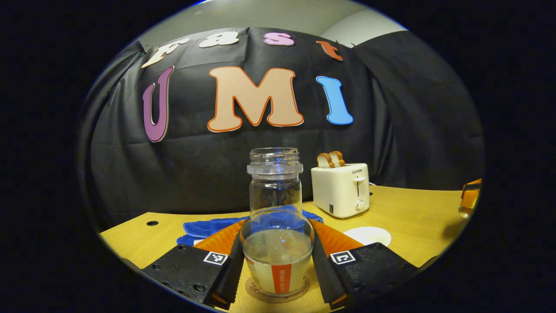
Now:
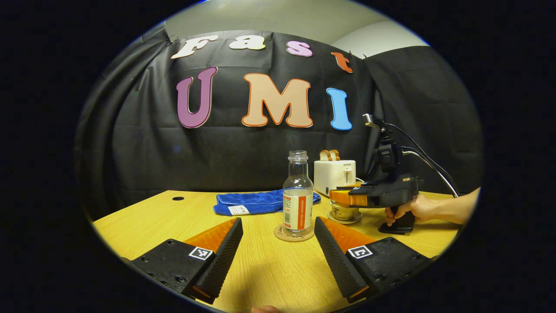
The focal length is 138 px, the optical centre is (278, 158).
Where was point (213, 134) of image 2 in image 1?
[179, 147]
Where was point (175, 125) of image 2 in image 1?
[143, 140]
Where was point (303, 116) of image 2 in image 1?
[290, 112]
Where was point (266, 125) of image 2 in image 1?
[240, 128]
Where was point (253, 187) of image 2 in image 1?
[237, 207]
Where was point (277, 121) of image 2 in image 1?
[255, 122]
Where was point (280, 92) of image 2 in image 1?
[257, 84]
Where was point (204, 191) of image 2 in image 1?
[183, 214]
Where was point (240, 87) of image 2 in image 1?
[206, 86]
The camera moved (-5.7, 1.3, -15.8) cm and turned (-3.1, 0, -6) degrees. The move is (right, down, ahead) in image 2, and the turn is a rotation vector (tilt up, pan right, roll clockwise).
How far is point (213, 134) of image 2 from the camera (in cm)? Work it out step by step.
In image 1: (179, 147)
Lens distortion: too large to triangulate
Depth by eye ≈ 55.4 cm
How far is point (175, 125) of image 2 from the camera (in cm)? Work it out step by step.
In image 1: (143, 140)
Lens distortion: too large to triangulate
Depth by eye ≈ 51.1 cm
